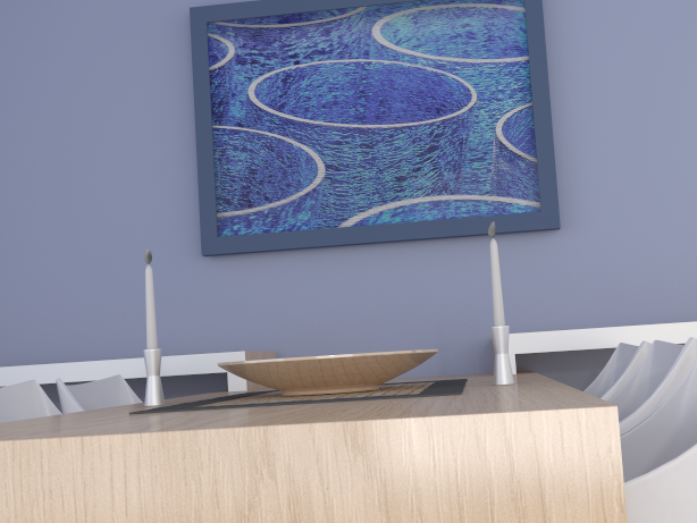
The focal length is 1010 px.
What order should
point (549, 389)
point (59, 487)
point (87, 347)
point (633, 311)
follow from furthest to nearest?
point (87, 347)
point (633, 311)
point (549, 389)
point (59, 487)

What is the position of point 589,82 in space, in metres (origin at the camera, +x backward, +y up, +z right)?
(-3.50, 0.63, 0.84)

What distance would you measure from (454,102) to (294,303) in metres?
0.90

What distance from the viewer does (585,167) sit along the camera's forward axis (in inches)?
137

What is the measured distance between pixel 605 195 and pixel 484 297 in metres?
0.55

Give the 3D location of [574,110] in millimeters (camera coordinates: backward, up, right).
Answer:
(-3502, 527, 791)

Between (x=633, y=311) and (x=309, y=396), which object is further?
(x=633, y=311)

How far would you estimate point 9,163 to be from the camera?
3769 mm

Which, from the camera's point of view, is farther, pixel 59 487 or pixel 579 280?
pixel 579 280

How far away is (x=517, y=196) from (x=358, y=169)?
56 centimetres

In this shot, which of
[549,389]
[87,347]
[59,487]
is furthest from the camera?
[87,347]

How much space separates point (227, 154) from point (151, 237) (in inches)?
16.4

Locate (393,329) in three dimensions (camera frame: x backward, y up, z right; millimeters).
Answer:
(-3519, -239, 157)

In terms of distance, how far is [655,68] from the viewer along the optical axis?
3.48m

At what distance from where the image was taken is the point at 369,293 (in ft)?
11.6

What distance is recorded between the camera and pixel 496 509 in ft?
3.75

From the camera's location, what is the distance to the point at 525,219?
3421 millimetres

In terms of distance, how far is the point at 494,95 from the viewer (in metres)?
3.48

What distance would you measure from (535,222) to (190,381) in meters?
1.34

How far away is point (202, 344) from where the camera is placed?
361 cm

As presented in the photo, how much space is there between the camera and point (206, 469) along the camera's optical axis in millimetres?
1192

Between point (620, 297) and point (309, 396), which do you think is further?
point (620, 297)

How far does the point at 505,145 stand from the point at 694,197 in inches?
26.3
